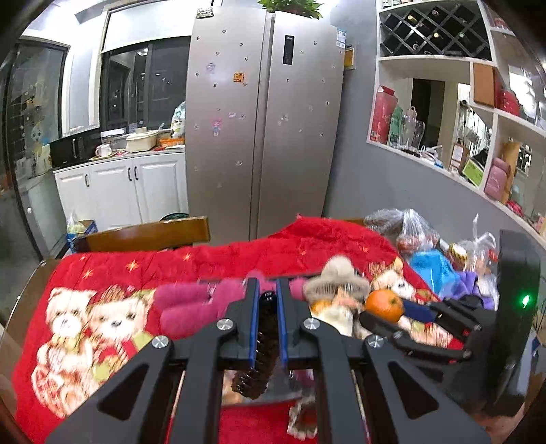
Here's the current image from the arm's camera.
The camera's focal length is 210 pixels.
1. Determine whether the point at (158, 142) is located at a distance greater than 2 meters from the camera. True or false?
False.
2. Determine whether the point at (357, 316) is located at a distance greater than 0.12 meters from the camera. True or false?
True.
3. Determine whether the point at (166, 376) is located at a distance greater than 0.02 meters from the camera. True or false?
True.
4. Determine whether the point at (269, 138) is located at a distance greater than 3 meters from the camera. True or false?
False.
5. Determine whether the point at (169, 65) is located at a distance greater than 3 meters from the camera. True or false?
False.
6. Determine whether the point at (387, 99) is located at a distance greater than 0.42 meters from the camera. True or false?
True.
